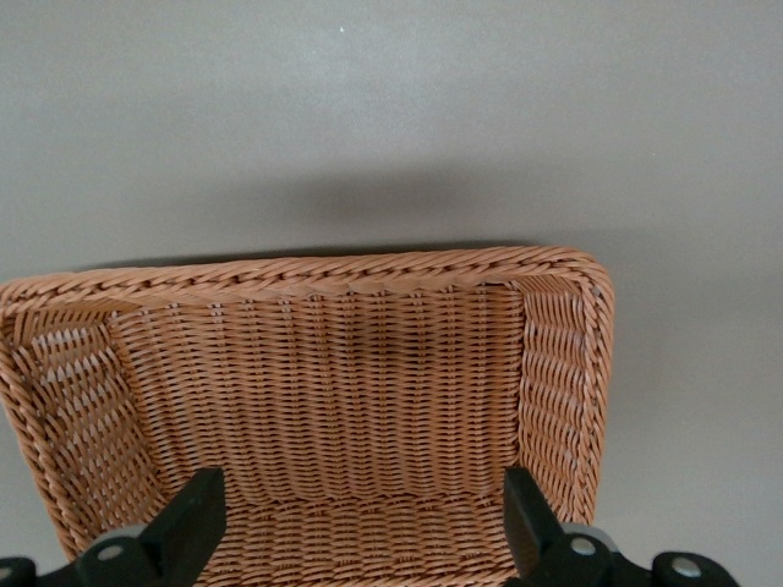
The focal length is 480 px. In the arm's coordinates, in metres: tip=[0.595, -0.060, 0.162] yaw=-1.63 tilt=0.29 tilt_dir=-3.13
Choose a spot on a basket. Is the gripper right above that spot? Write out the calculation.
Basket: at (306, 270)
Spot straight below the gripper: (373, 305)
Gap right in the image ≈ -0.032 m
Gap up in the image ≈ 0.042 m
Image right, in the arm's axes = (cos(yaw), sin(yaw)) = (cos(-1.63), sin(-1.63)) = (-0.059, -0.998)
Image up, in the arm's axes = (-sin(yaw), cos(yaw)) = (0.998, -0.059)
Move = gap right * image right + gap up * image up = -0.032 * (-0.059, -0.998) + 0.042 * (0.998, -0.059) = (0.044, 0.029) m
Target = tip + move = (0.595, -0.060) + (0.044, 0.029) = (0.639, -0.031) m
Distance to move = sqrt(0.044^2 + 0.029^2) = 0.053 m
Lined up (within 0.02 m)? 0.053 >= 0.02, so no
